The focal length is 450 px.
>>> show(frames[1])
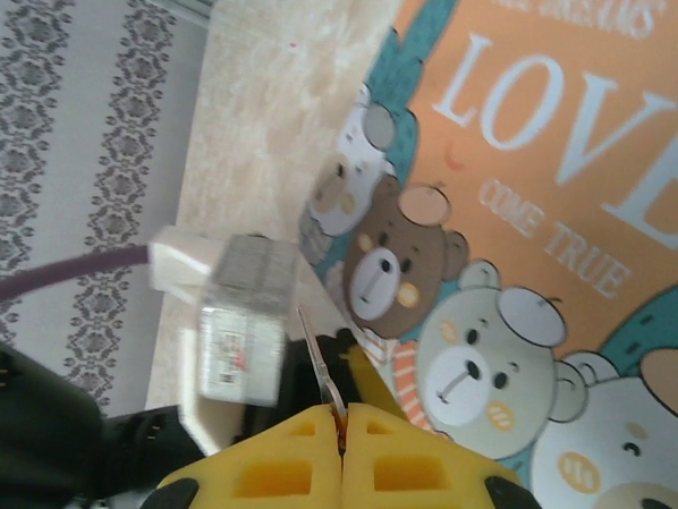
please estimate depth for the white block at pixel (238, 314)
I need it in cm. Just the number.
12.5
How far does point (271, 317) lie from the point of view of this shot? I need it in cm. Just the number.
12.6
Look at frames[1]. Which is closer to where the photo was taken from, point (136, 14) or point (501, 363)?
point (501, 363)
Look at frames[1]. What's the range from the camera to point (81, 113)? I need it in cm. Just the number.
62.7
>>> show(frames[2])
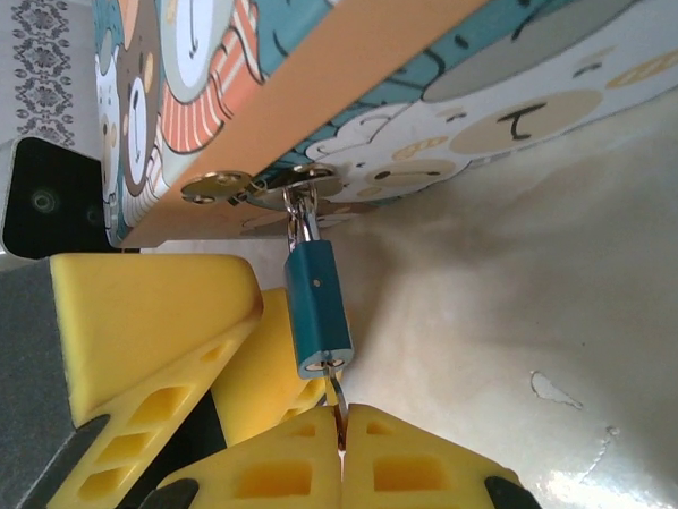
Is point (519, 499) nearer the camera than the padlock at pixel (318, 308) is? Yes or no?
Yes.
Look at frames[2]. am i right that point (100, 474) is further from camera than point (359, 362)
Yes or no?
No.
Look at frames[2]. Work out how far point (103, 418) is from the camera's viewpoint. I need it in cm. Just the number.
7.8
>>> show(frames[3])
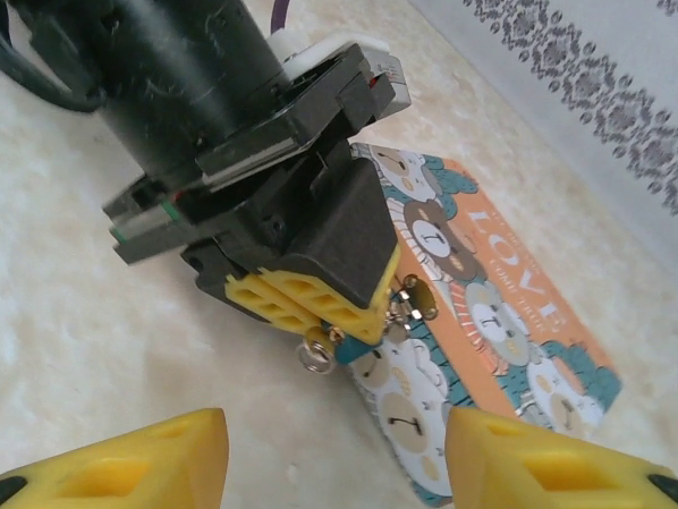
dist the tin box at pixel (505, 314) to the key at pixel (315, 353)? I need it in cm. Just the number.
9.9
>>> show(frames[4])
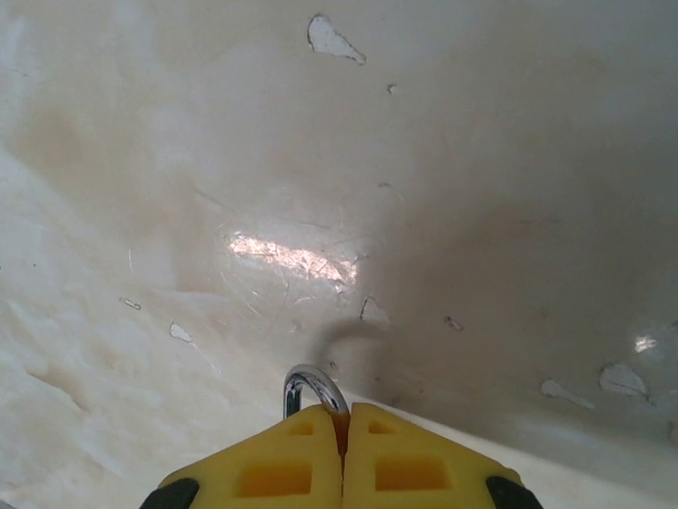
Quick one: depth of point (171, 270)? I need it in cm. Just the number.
11.1
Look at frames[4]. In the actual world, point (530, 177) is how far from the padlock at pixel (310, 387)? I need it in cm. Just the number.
6.2
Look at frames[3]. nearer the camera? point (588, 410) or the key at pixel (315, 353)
key at pixel (315, 353)
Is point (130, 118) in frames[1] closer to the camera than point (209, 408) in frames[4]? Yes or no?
No.
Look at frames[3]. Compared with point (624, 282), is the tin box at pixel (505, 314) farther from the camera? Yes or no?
No.
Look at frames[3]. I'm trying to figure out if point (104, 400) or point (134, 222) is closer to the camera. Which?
point (134, 222)
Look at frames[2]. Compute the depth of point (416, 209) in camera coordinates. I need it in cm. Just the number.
13.4
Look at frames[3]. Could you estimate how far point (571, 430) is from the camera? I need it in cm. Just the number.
18.7
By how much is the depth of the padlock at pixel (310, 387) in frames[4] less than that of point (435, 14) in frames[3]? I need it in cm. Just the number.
58.1
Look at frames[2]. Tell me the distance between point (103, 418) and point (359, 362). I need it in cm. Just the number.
9.5
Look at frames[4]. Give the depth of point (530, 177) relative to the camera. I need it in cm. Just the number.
7.6
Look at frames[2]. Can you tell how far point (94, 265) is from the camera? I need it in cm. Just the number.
8.6
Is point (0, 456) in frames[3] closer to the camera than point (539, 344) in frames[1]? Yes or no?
No.
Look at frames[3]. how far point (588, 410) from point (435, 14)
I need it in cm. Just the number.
64.4
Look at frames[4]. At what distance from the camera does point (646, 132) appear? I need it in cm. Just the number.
6.8
